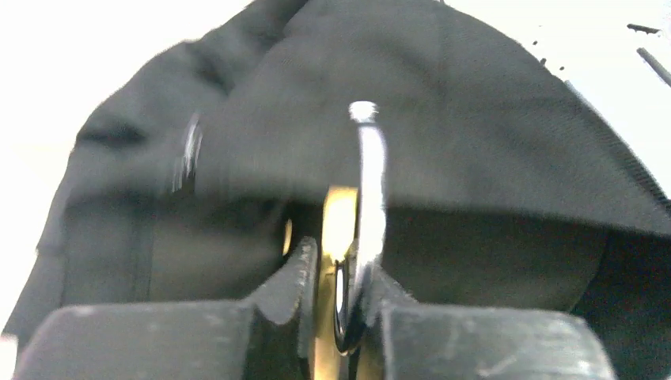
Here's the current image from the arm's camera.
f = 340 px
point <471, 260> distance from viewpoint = 22 centimetres.
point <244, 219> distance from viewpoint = 16 centimetres.
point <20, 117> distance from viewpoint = 38 centimetres.
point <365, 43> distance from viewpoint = 16 centimetres.
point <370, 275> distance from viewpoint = 10 centimetres.
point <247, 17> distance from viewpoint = 19 centimetres.
